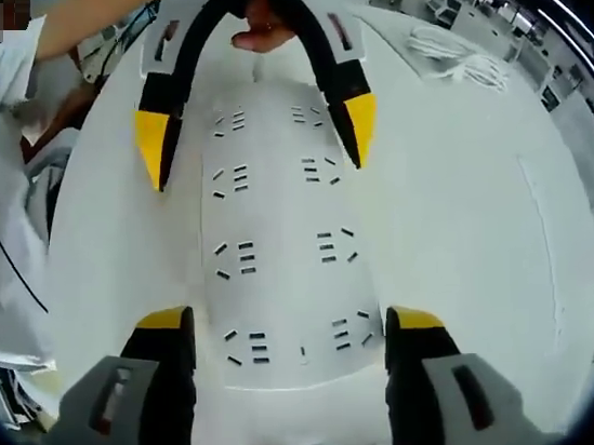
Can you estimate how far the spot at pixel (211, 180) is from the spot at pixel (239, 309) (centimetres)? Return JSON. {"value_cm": 7.7}
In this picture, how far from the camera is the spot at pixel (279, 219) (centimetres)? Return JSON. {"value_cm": 12.1}
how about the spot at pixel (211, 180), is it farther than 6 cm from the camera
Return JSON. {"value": true}
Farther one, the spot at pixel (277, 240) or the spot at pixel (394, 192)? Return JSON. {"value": "spot at pixel (394, 192)"}
